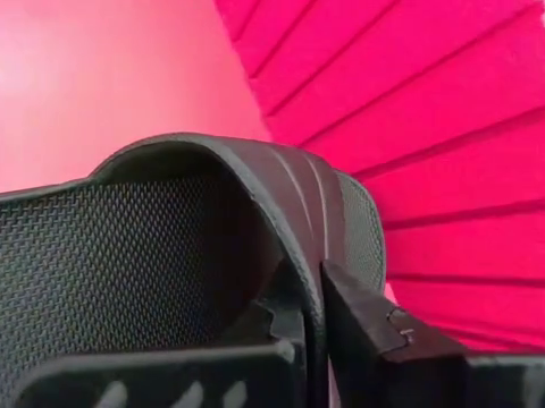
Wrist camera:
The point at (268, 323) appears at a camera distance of 0.066 m.
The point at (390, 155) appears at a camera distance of 0.178 m.
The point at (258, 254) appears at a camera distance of 0.149 m.
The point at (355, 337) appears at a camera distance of 0.069 m.
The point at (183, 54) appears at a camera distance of 0.265 m.
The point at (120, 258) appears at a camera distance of 0.126 m.
